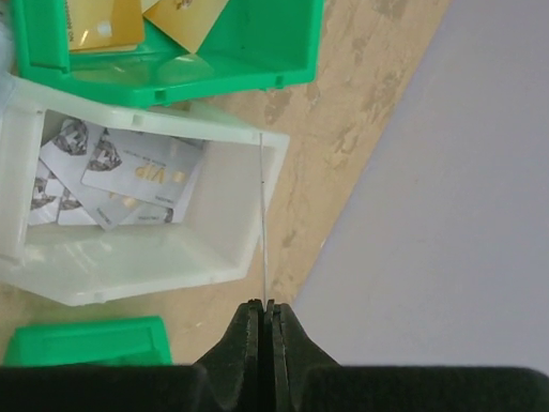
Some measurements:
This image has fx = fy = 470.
Question: Checking: how far is point x=42, y=76 from my camera right now in inches? No need to be exact. Format: JSON
Answer: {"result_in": 10}

Question: Compute the depth of point x=326, y=75 in camera coordinates. (Unit: inches) No need to be exact. Format: JSON
Answer: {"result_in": 18}

Question: Which of the two, point x=313, y=143 or point x=288, y=346, is further from the camera? Format: JSON
Answer: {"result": "point x=313, y=143"}

Question: Using depth, how far is point x=326, y=75 from point x=172, y=201 in inches? No need to be exact. Format: JSON
Answer: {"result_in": 8}

Question: How much distance separates the camera from point x=141, y=42 in inches? No need to be exact. Format: JSON
Answer: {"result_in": 12}

